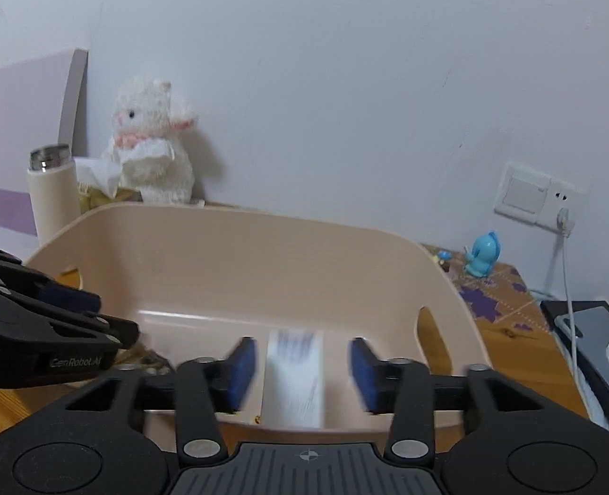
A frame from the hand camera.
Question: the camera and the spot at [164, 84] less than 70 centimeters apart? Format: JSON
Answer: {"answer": true}

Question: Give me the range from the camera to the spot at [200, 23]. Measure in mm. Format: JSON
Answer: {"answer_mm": 482}

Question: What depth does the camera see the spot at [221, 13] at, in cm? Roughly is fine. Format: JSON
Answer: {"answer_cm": 47}

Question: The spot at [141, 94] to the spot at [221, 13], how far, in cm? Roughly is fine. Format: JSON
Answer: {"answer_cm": 19}

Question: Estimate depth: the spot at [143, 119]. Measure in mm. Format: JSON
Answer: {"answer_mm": 463}

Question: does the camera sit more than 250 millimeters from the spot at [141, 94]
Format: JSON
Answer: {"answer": true}

